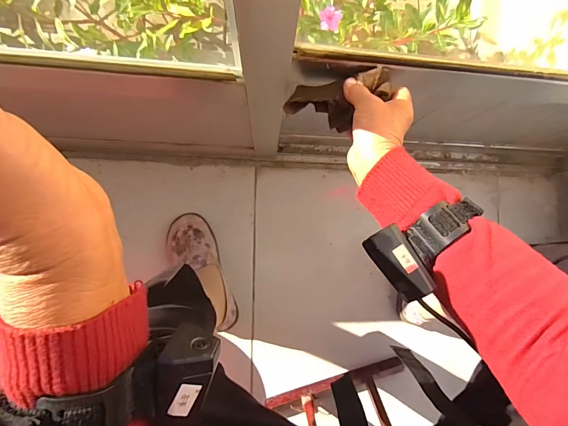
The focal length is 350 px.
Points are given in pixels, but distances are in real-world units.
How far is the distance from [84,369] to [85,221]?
0.244 feet

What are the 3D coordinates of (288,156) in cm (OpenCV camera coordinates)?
(1.4, -13.0, 79.6)

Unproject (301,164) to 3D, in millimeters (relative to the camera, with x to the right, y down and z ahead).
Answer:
(43, -113, 803)

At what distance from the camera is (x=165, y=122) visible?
60.7 cm

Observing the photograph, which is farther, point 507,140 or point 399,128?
point 507,140

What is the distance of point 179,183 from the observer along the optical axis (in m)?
0.784

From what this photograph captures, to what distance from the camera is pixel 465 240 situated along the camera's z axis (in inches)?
11.24

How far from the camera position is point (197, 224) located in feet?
2.428

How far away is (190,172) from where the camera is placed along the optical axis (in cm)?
77.8

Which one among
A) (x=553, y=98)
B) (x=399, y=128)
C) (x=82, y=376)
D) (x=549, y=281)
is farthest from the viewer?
(x=553, y=98)

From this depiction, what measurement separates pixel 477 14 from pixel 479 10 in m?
0.015

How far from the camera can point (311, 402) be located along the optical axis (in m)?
0.725

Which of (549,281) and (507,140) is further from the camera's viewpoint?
(507,140)

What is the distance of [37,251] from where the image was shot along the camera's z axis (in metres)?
0.162

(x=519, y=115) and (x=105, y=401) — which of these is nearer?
(x=105, y=401)

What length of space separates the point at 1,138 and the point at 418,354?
84.7 cm

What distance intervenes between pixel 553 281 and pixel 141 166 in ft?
2.454

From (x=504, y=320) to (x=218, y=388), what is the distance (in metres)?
0.304

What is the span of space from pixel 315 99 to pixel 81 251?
12.04 inches

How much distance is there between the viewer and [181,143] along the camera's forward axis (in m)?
0.662

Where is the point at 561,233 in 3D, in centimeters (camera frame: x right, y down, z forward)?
(70.2, 5.1, 80.4)

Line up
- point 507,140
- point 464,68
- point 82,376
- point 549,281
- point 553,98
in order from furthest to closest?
point 507,140 > point 553,98 > point 464,68 > point 549,281 > point 82,376

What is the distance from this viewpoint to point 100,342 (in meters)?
0.190
